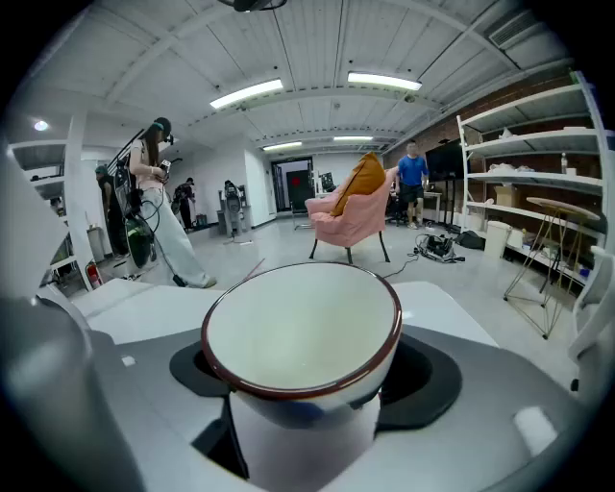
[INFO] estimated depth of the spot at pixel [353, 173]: 0.92 metres
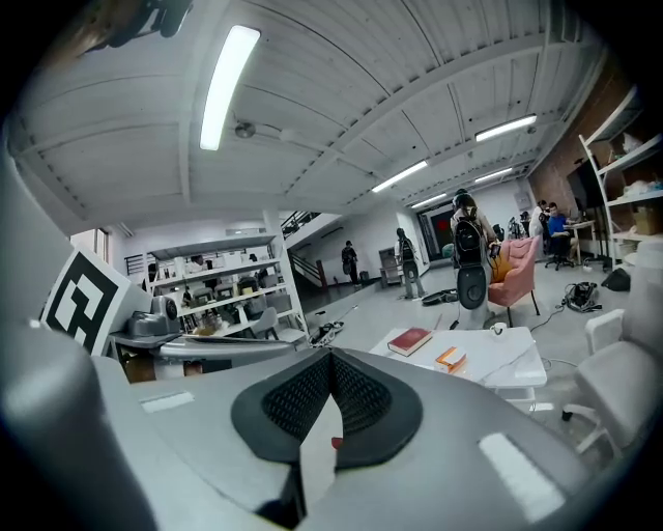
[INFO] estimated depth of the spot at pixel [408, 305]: 2.83 metres
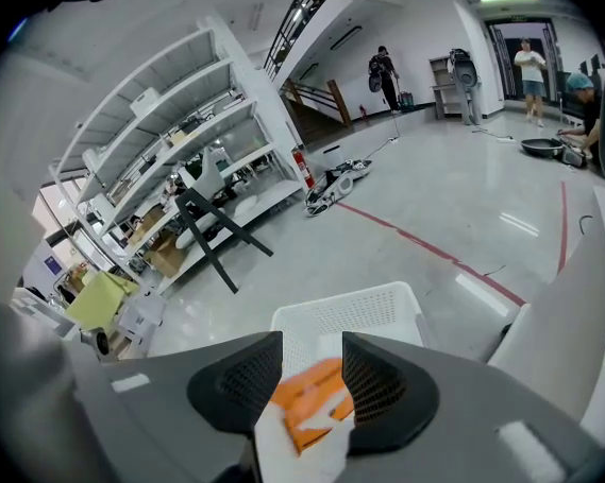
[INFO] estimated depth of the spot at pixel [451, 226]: 0.56 metres
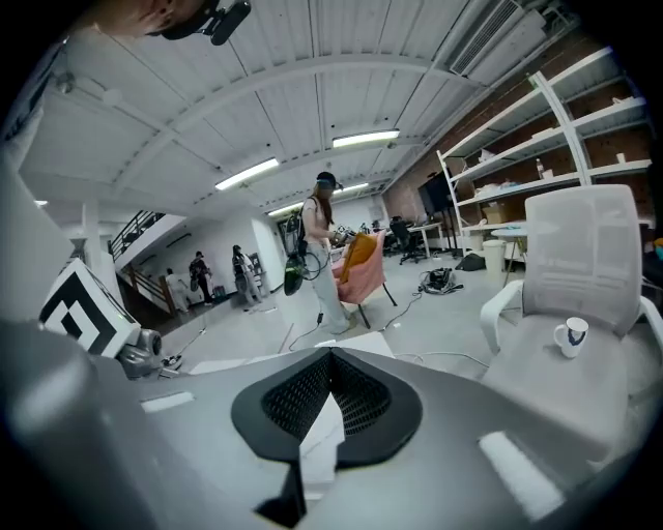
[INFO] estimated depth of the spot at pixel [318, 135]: 2.32 metres
